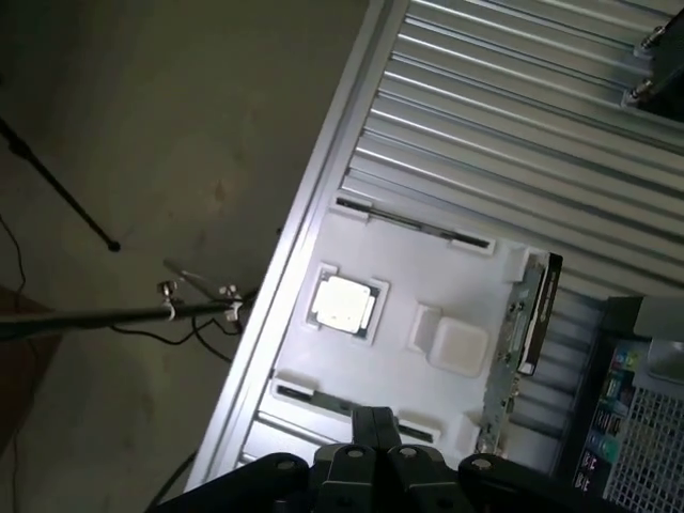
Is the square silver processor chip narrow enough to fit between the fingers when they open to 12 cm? Yes.
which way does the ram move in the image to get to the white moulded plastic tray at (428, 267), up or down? up
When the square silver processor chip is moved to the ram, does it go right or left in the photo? right
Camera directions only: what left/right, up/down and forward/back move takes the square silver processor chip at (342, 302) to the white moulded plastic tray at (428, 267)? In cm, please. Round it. right 8, up 3 and forward 1
